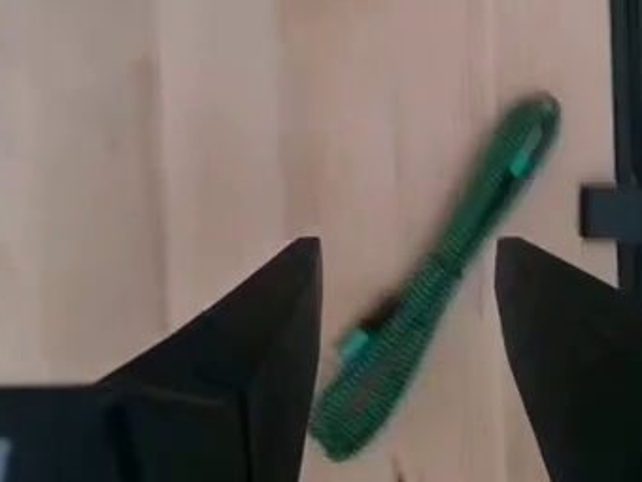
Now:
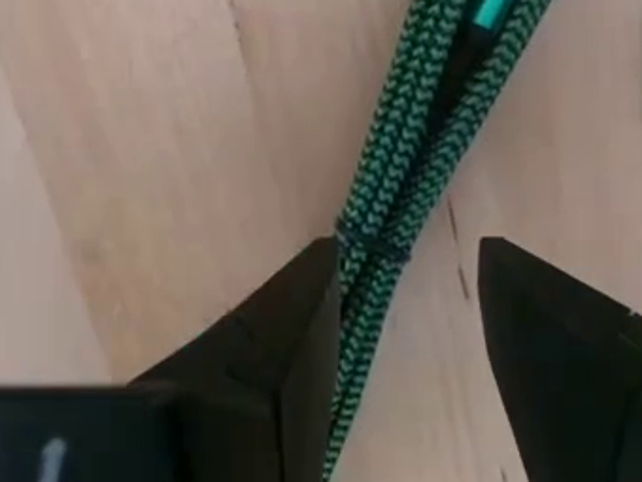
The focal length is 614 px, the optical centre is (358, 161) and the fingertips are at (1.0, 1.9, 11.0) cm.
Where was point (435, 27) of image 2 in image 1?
[495, 172]
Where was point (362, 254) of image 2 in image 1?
[444, 271]
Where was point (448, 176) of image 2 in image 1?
[486, 242]
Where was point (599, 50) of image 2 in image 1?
[558, 193]
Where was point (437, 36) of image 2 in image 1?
[495, 176]
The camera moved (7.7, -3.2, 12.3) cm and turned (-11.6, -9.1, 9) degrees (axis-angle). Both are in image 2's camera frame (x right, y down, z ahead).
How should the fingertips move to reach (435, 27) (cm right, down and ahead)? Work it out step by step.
Match in image 1: (495, 172)
Lens distortion: small
With the camera's turn undone = (495, 172) rotated by (11.6, 9.1, -9) degrees = (596, 13)
Parallax in x = 596 − 435 = 161 px
Pixels from centre = 596 − 358 = 238 px
Depth = (focal length × move right − pixels from centre × move ahead) / parallax = (614 × 7.7 − 238 × 12.3) / 161 = (4727.8 − 2927.4) / 161 = 1800.4 / 161 = 11.2 cm
Right of the camera = (x − centre x) × depth / focal length = (435 − 358) × 11.2 / 614 = 1.4 cm
Down from the camera = (y − centre y) × depth / focal length = (27 − 161) × 11.2 / 614 = -2.4 cm
Offset = (right, down, depth) − fingertips = (1.4, -2.4, 11.2) − (1.0, 1.9, 11.0) = (0.4, -4.3, 0.2) cm
Would closing now pinch that exact spot? no
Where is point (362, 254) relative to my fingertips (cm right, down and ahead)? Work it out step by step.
Match in image 1: (444, 271)
Lens distortion: small
With the camera's turn undone = (444, 271) rotated by (11.6, 9.1, -9) degrees = (552, 125)
Parallax in x = 552 − 362 = 190 px
Pixels from centre = 552 − 358 = 194 px
Depth = (focal length × move right − pixels from centre × move ahead) / parallax = (614 × 7.7 − 194 × 12.3) / 190 = (4727.8 − 2386.2) / 190 = 2341.6 / 190 = 12.3 cm
Right of the camera = (x − centre x) × depth / focal length = (362 − 358) × 12.3 / 614 = 0.1 cm
Down from the camera = (y − centre y) × depth / focal length = (254 − 161) × 12.3 / 614 = 1.9 cm
Offset = (right, down, depth) − fingertips = (0.1, 1.9, 12.3) − (1.0, 1.9, 11.0) = (-0.9, 0.0, 1.3) cm
Would closing now pinch that exact spot? maybe
